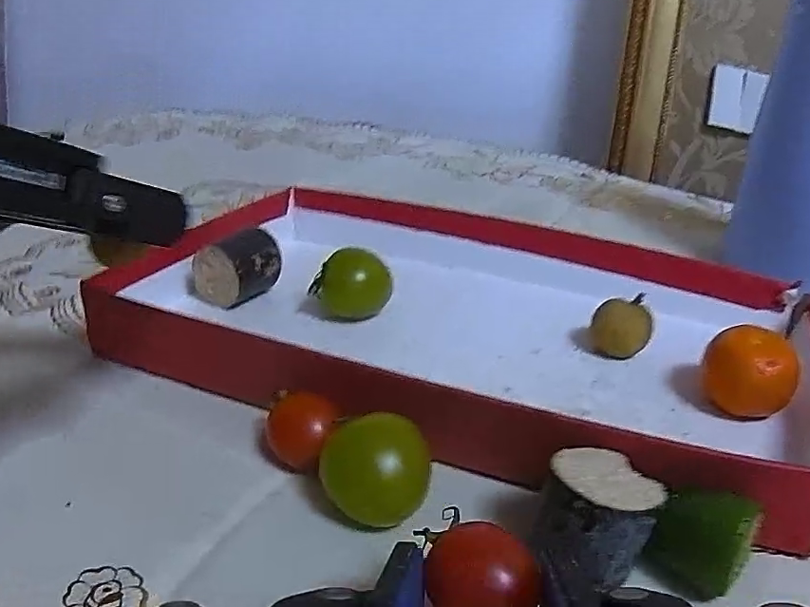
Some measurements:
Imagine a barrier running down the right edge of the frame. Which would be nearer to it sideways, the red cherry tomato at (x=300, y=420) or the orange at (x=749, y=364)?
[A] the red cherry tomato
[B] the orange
B
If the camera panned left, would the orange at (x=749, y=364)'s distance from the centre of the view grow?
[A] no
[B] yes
B
